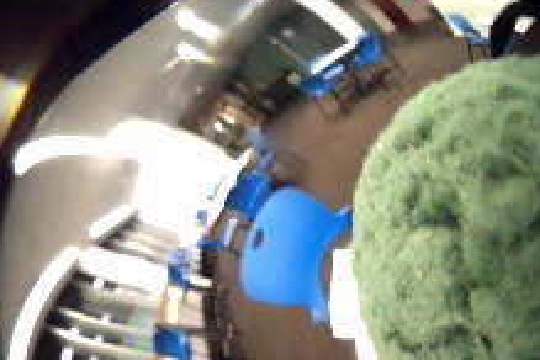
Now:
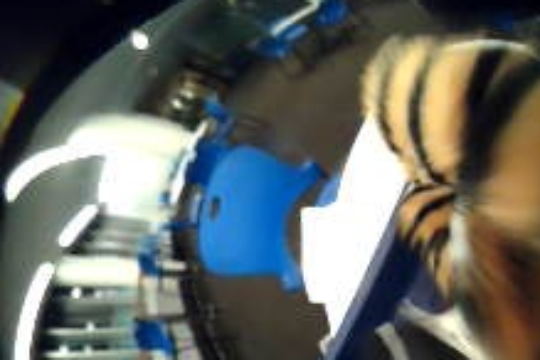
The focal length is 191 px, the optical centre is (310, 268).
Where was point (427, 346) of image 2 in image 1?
moved
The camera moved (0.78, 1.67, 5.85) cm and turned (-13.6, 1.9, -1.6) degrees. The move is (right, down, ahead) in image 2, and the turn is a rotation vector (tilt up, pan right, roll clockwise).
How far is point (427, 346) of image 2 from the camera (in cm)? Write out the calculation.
In image 1: it moved, so can't triangulate
Depth by eye: about 21.4 cm
